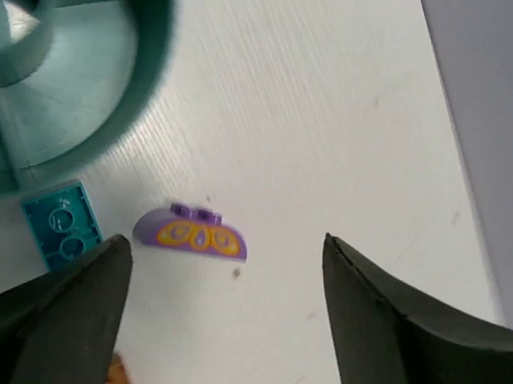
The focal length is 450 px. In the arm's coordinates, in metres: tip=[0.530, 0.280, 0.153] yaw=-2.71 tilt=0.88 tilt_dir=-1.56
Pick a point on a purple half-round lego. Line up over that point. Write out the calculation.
Purple half-round lego: pixel (191, 233)
Going straight down, the gripper lands at: (135, 200)
Gap right in the picture ≈ 0.034 m
Gap up in the picture ≈ -0.021 m
Picture right, in the arm's axes = (cos(yaw), sin(yaw)) = (cos(-2.71), sin(-2.71)) = (-0.908, -0.418)
Picture up, in the arm's axes = (-sin(yaw), cos(yaw)) = (0.418, -0.908)
Move = gap right * picture right + gap up * picture up = 0.034 * (-0.908, -0.418) + (-0.021) * (0.418, -0.908) = (-0.040, 0.005) m
New position = tip + move = (0.530, 0.280) + (-0.040, 0.005) = (0.490, 0.285) m
Length of the move = sqrt((-0.040)^2 + 0.005^2) = 0.040 m
Lined up before the move (within 0.02 m)? 0.040 >= 0.02, so no
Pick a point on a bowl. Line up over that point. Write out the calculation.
Bowl: pixel (124, 120)
Going straight down, the gripper lands at: (135, 200)
Gap right in the picture ≈ -0.024 m
Gap up in the picture ≈ 0.043 m
Picture right, in the arm's axes = (cos(yaw), sin(yaw)) = (cos(-2.71), sin(-2.71)) = (-0.908, -0.418)
Picture up, in the arm's axes = (-sin(yaw), cos(yaw)) = (0.418, -0.908)
Move = gap right * picture right + gap up * picture up = -0.024 * (-0.908, -0.418) + 0.043 * (0.418, -0.908) = (0.040, -0.029) m
New position = tip + move = (0.530, 0.280) + (0.040, -0.029) = (0.570, 0.251) m
Length of the move = sqrt(0.040^2 + (-0.029)^2) = 0.049 m
Lined up before the move (within 0.02 m)? 0.049 >= 0.02, so no
